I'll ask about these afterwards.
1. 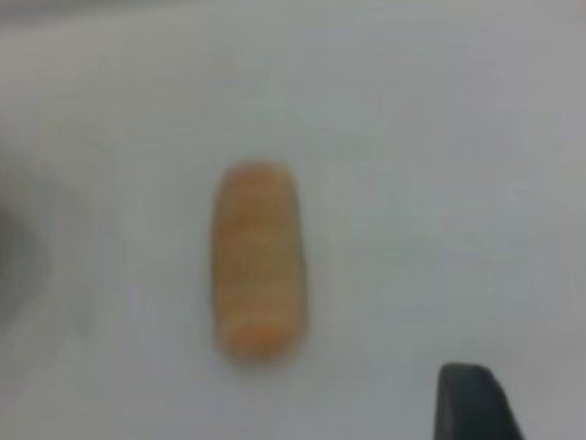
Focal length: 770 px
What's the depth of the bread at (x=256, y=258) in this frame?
19.7 inches
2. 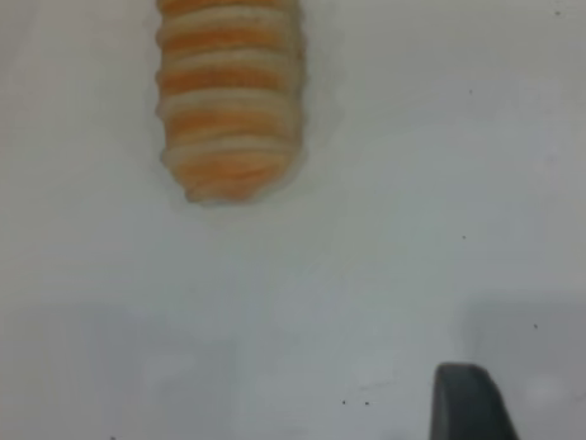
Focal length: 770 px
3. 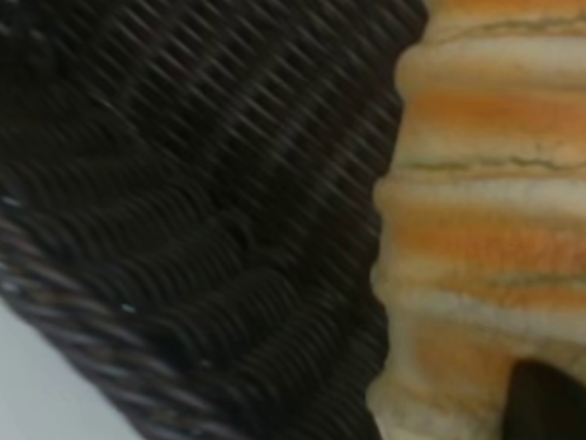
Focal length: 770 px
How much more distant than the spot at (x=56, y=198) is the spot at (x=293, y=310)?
1.3 inches
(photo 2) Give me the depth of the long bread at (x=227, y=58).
12.6 inches
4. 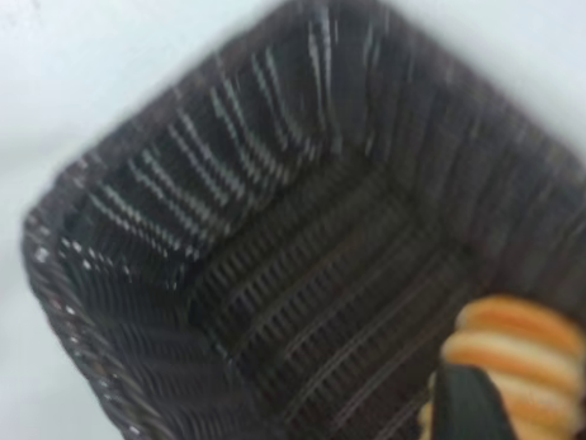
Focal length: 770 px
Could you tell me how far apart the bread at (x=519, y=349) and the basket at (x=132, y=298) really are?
6.9 inches
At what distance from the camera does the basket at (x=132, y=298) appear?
14.1 inches
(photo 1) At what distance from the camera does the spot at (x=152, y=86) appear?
26.4 inches
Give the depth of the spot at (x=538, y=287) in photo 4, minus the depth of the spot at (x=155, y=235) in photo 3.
5.1 inches
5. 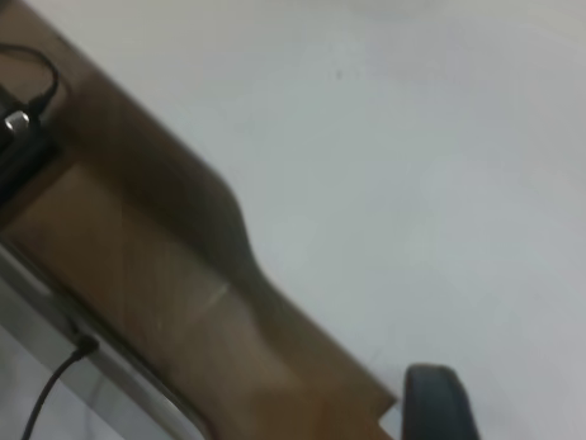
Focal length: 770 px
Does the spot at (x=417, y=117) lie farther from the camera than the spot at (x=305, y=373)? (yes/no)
no
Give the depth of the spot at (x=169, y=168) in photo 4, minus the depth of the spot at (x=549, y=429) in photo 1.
-3.9 inches
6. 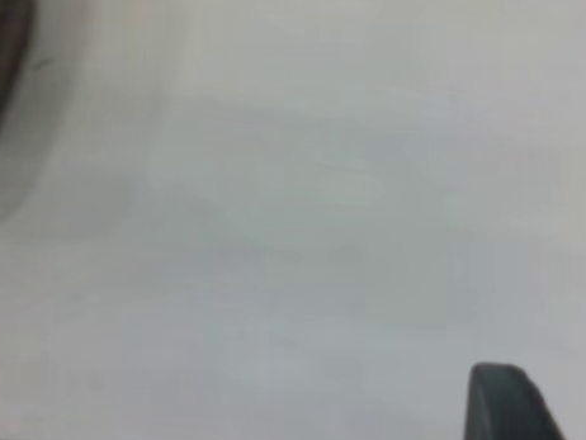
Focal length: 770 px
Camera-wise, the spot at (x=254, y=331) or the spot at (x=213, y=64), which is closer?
the spot at (x=254, y=331)
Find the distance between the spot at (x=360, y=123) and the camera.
19.6 inches
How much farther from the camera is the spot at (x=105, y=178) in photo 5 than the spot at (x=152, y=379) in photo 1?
30.1 inches
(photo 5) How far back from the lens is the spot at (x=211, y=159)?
15.8 inches
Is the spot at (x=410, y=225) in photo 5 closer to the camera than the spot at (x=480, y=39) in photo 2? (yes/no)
no
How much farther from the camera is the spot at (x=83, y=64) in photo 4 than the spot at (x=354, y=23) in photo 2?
5.2 inches
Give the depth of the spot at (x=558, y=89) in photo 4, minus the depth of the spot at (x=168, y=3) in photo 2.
3.7 inches
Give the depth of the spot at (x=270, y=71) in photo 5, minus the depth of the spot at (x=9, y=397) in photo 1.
-4.3 inches
